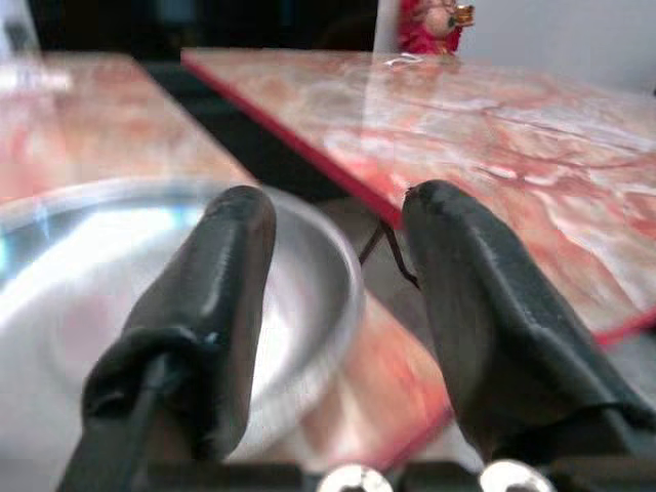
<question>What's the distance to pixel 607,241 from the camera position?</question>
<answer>31.5 centimetres</answer>
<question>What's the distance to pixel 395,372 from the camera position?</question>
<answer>17.9 centimetres</answer>
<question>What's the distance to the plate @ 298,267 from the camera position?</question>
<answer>21.3 centimetres</answer>
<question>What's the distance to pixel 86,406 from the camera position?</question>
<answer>6.3 centimetres</answer>
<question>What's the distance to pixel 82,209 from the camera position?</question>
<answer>23.0 centimetres</answer>
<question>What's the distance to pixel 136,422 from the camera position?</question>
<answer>6.1 centimetres</answer>
